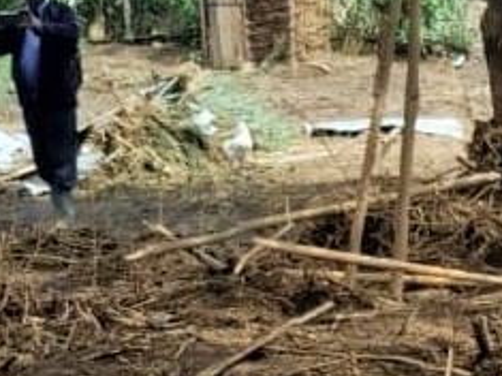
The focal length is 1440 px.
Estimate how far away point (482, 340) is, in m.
4.406
